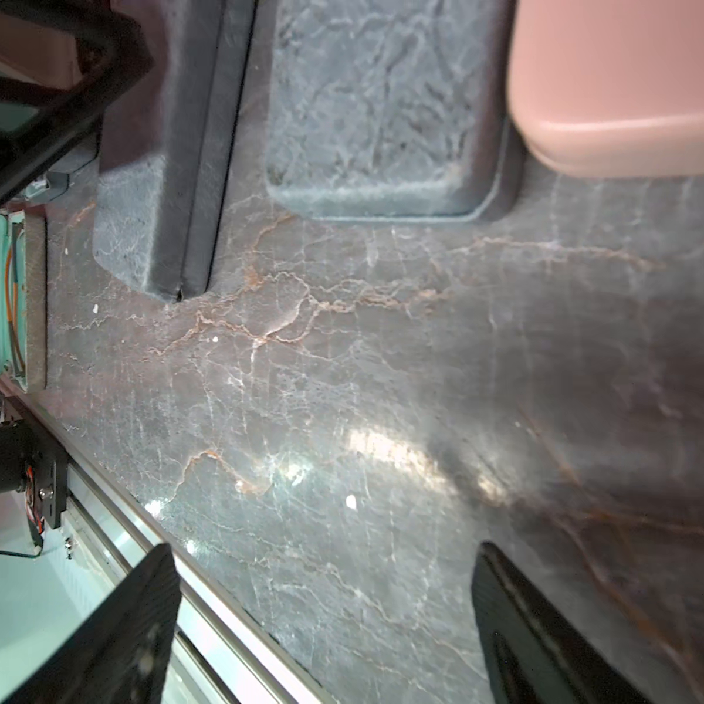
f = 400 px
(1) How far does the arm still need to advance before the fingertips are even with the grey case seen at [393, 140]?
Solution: 0.041 m
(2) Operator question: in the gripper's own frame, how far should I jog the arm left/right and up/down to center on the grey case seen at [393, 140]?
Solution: 0.016 m right, 0.087 m up
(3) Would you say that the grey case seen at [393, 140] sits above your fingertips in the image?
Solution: yes
